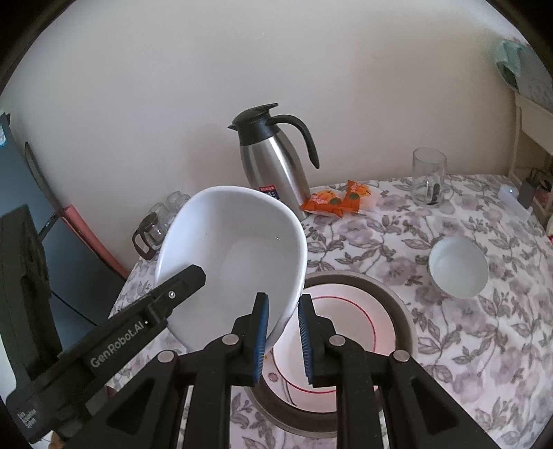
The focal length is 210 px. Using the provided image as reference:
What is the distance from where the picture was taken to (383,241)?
1.263 feet

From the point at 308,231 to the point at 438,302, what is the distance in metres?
0.312

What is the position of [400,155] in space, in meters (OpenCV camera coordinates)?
(0.328, -0.241, 0.479)

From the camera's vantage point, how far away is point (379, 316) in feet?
0.796

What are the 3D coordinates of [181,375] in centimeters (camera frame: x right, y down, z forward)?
(-3.6, 4.9, 6.1)

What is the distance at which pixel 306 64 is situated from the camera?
0.366 metres

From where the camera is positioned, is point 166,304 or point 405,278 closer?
point 166,304

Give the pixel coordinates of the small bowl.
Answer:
[458,271]

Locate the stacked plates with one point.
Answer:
(349, 331)

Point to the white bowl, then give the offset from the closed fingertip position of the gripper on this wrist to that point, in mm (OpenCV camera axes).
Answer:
[231, 255], offset (-43, -26, 50)

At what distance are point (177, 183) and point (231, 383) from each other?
764 mm

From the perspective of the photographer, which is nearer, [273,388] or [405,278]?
[273,388]

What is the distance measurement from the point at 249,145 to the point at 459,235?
1.544 ft

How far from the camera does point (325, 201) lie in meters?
0.466

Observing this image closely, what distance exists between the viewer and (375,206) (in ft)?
1.429

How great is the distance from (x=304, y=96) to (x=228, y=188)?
1.451 feet

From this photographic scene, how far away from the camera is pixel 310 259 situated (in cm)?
41.9

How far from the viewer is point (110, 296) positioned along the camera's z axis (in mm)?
1129

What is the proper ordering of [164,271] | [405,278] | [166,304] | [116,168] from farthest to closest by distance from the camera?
[116,168] → [405,278] → [164,271] → [166,304]

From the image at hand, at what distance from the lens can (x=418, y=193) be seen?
0.395 m
